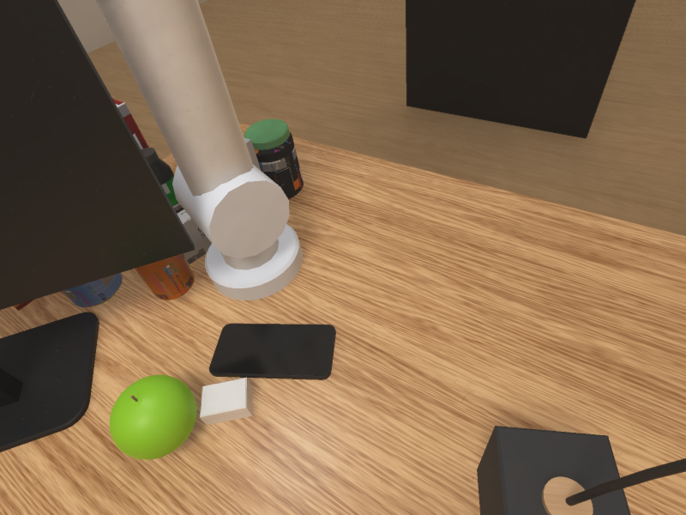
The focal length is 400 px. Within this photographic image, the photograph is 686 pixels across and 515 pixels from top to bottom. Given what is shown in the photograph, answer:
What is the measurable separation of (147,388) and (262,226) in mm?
215

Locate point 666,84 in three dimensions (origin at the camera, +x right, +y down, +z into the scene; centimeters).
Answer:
(160.1, -85.5, 200.3)

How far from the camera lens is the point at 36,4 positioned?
10.64 inches

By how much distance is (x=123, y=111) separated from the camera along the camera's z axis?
612mm

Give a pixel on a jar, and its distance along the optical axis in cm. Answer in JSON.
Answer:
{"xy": [276, 154], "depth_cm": 63.1}

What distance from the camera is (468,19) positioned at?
1718mm

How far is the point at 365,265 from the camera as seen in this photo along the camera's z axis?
579mm

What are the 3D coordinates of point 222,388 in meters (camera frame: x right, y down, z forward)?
(-0.134, 0.145, 0.450)

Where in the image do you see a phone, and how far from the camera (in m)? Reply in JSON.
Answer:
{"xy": [274, 351], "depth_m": 0.492}

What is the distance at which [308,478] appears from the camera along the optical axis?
40.0cm

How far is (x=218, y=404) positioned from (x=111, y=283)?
0.28m

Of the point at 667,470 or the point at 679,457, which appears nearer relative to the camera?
the point at 667,470

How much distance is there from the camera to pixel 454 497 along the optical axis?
0.37 metres

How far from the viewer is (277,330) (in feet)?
1.68

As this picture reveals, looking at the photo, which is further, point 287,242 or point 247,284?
point 287,242

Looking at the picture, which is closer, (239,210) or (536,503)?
(536,503)

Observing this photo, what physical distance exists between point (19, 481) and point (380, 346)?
41.6cm

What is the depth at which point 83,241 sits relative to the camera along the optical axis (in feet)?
1.31

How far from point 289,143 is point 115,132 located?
32.7 cm

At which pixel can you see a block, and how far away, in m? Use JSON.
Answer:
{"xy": [226, 401], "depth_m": 0.439}
